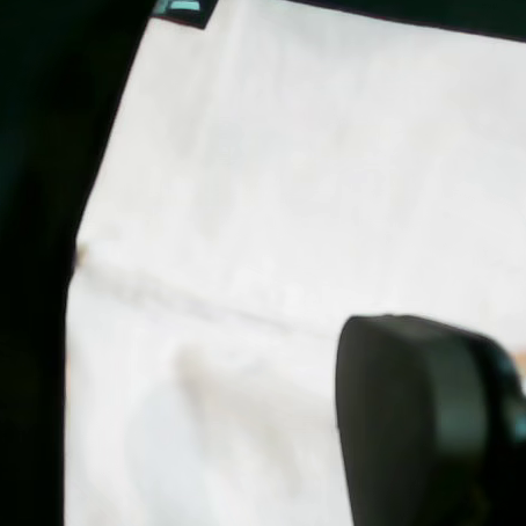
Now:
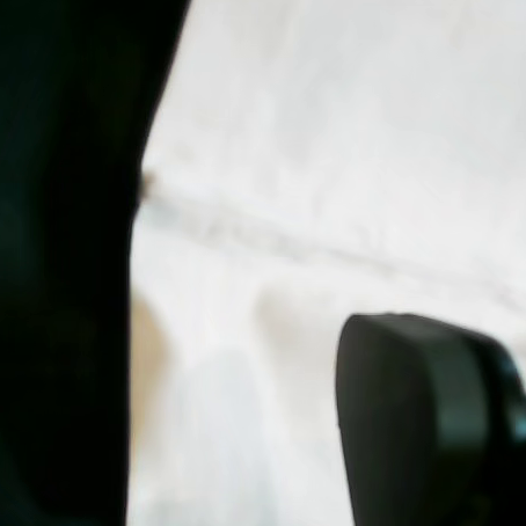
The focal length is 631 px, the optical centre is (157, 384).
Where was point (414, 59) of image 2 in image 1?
[302, 152]
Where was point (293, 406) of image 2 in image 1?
[213, 444]
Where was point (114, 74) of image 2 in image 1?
[53, 165]
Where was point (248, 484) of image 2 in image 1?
[174, 514]
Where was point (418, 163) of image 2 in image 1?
[311, 237]
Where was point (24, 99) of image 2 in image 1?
out of view
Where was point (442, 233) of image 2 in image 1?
[334, 294]
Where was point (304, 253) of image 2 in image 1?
[216, 312]
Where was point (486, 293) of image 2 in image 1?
hidden
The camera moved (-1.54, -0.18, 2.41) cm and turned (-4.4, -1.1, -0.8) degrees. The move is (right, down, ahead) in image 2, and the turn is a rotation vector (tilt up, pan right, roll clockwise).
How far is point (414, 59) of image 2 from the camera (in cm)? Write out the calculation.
In image 1: (302, 152)
Lens distortion: small
With the camera's turn undone = (302, 152) rotated by (4.4, 1.1, 0.8) degrees = (323, 96)
Shift in x = 323 - 414 = -91 px
Pixels from centre = 323 - 157 = 166 px
Depth = (focal length * move right - pixels from centre * move ahead) / shift = (631 * (-1.54) - 166 * 2.41) / (-91) = (-971.74 - 400.06) / (-91) = -1371.8 / (-91) = 15.1 cm
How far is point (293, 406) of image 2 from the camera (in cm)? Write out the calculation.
In image 1: (213, 444)
Lens distortion: small
With the camera's turn undone = (213, 444) rotated by (4.4, 1.1, 0.8) degrees = (224, 396)
Shift in x = 224 - 293 = -69 px
Pixels from centre = 224 - 157 = 67 px
Depth = (focal length * move right - pixels from centre * move ahead) / shift = (631 * (-1.54) - 67 * 2.41) / (-69) = (-971.74 - 161.47) / (-69) = -1133.21 / (-69) = 16.4 cm
